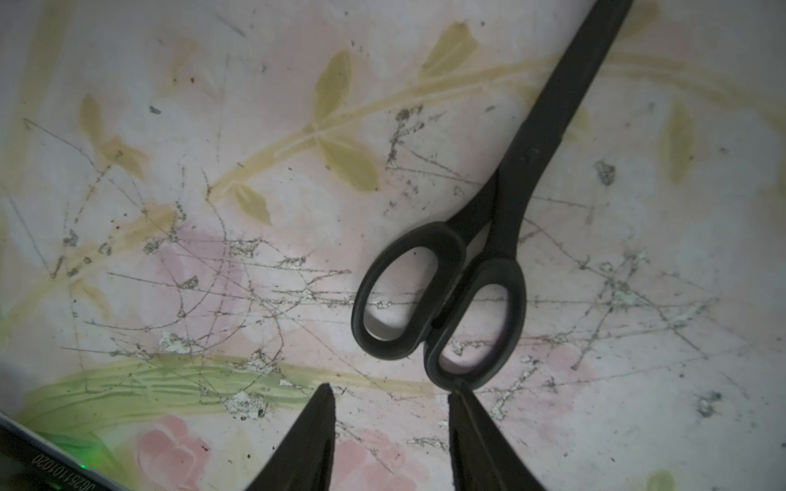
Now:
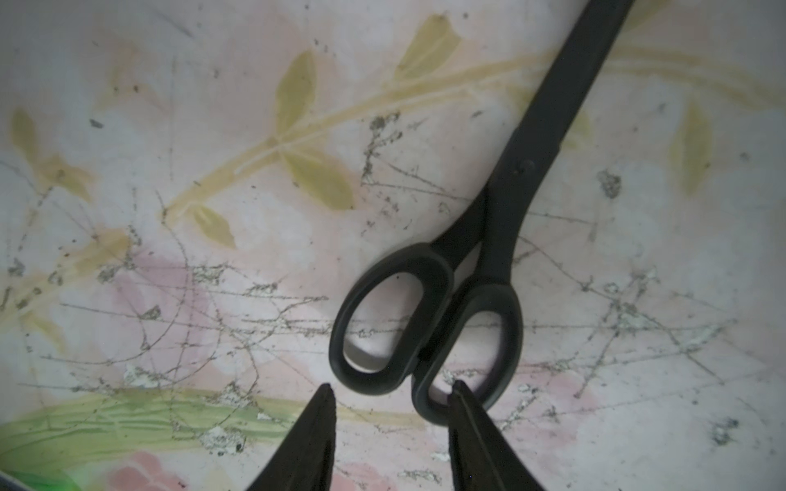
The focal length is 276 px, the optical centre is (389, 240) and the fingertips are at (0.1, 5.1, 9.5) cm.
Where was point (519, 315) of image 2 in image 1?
[522, 291]
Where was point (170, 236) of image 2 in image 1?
[212, 212]
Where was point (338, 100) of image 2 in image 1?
[369, 94]
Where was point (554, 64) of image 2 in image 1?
[557, 67]
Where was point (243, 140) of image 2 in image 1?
[283, 127]
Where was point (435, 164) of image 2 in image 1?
[452, 151]
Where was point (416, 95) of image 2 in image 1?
[437, 91]
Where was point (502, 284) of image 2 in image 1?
[508, 261]
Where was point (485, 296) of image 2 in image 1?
[493, 271]
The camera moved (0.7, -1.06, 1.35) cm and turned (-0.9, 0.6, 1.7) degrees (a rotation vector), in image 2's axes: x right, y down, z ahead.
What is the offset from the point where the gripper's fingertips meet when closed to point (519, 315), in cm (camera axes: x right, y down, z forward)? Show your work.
Match in image 1: (522, 291)
Lens distortion: small
With the camera's turn undone = (522, 291) rotated by (0.9, -0.6, -1.7) degrees = (519, 282)
Shift in y = 282 − 315 = -33 px
Pixels from centre = 282 − 240 = 42 px
Depth = (focal length × move down − pixels from centre × move ahead) ÷ shift = (276 × (-1.06) − 42 × 1.35) ÷ (-33) = (-292.56 − 56.7) ÷ (-33) = -349.26 ÷ (-33) = 10.6 cm
Right of the camera ≈ 5.0 cm
Down from the camera ≈ 2.7 cm
Offset = (right, down, depth) − fingertips = (5.0, 2.7, 10.6) − (0.1, 5.1, 9.5) = (4.9, -2.4, 1.1) cm
Between the fingers? no
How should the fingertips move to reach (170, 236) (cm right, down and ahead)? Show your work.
Match in image 1: (212, 212)
Lens distortion: small
With the camera's turn undone = (212, 212) rotated by (0.9, -0.6, -1.7) degrees = (207, 213)
Shift in x = 207 − 170 = 37 px
Pixels from centre = 207 − 389 = -182 px
Depth = (focal length × move right − pixels from centre × move ahead) ÷ shift = (276 × 0.7 − (-182) × 1.35) ÷ 37 = (193.2 − (-245.7)) ÷ 37 = 438.9 ÷ 37 = 11.9 cm
Right of the camera = (x − centre x) × depth ÷ focal length = (170 − 389) × 11.9 ÷ 276 = -9.4 cm
Down from the camera = (y − centre y) × depth ÷ focal length = (236 − 240) × 11.9 ÷ 276 = -0.2 cm
Offset = (right, down, depth) − fingertips = (-9.4, -0.2, 11.9) − (0.1, 5.1, 9.5) = (-9.5, -5.3, 2.4) cm
Between the fingers? no
